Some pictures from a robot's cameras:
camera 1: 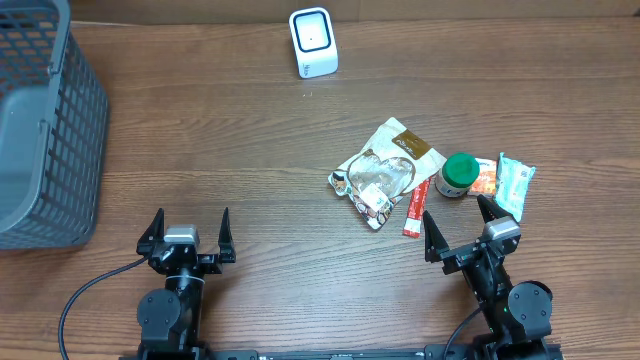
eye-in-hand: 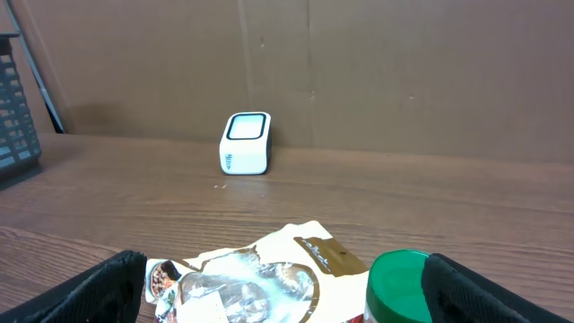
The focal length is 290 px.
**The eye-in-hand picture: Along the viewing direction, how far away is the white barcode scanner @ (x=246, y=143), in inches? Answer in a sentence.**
Seen from the camera, the white barcode scanner @ (x=246, y=143) lies at a depth of 21.5 in.

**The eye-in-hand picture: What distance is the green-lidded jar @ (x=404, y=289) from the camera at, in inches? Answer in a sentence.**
The distance between the lens and the green-lidded jar @ (x=404, y=289) is 8.0 in.

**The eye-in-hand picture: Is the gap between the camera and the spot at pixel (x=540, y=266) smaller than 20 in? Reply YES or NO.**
YES

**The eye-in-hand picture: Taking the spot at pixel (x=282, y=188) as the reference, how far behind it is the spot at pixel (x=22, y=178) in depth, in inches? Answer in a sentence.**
The range offset of the spot at pixel (x=22, y=178) beyond the spot at pixel (x=282, y=188) is 4.3 in.

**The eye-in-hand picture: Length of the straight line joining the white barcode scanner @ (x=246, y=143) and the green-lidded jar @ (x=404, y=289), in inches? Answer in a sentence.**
The distance from the white barcode scanner @ (x=246, y=143) to the green-lidded jar @ (x=404, y=289) is 15.6 in.

